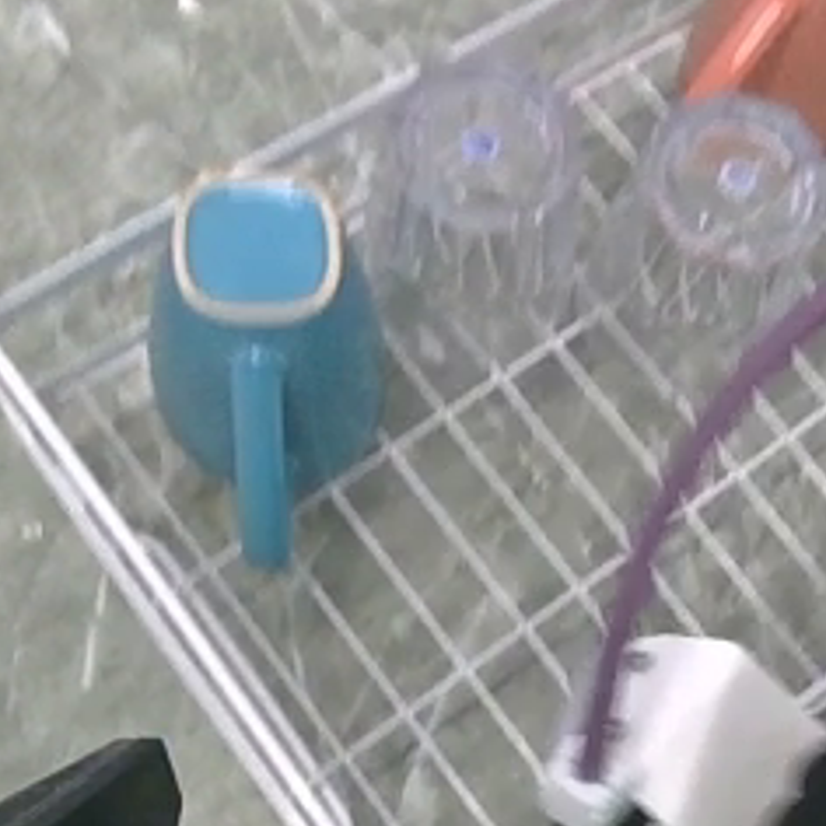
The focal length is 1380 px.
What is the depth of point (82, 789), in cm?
12.6
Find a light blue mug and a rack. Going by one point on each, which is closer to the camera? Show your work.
Light blue mug: at (267, 355), depth: about 41.5 cm
Rack: at (383, 680), depth: about 53.2 cm
Comparison: 41.5 < 53.2
Closer to the camera: light blue mug
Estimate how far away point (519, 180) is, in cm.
45.5
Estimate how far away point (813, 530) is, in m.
0.58
